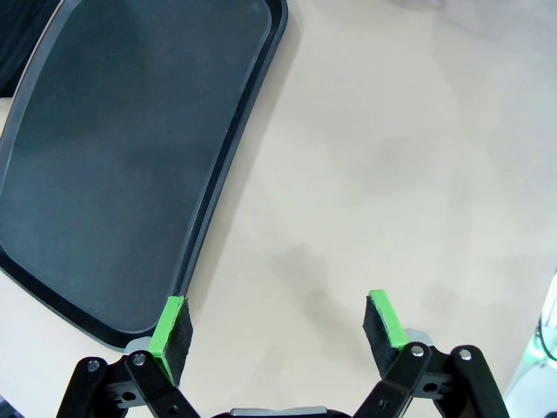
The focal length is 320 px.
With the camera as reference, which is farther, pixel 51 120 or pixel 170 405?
pixel 51 120

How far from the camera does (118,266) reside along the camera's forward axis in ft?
0.760

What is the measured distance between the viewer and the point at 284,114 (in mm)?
226

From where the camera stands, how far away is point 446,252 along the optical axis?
216 millimetres

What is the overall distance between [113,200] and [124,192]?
0.012 metres

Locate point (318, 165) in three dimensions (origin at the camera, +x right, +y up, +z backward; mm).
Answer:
(29, 35, -224)

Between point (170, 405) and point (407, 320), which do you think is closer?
point (170, 405)

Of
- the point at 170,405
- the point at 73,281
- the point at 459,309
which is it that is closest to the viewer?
the point at 170,405

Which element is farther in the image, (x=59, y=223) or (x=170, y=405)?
(x=59, y=223)

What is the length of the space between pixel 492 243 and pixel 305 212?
156mm

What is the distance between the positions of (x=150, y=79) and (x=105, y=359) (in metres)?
0.250

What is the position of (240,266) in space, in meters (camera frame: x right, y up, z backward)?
(-0.027, -0.037, -0.228)

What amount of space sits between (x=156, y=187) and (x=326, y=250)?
0.137m

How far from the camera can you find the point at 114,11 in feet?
0.780

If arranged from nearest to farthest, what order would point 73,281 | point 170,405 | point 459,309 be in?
point 170,405, point 459,309, point 73,281

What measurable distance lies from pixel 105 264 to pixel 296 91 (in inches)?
8.13

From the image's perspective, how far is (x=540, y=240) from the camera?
0.683 feet

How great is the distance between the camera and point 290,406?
0.736ft

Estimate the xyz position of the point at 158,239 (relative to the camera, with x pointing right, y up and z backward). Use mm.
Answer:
(-91, -19, -229)

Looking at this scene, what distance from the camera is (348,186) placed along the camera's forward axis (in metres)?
0.222

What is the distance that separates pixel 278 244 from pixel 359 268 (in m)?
0.062

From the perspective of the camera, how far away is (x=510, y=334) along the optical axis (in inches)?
8.25

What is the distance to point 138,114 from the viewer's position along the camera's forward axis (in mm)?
232
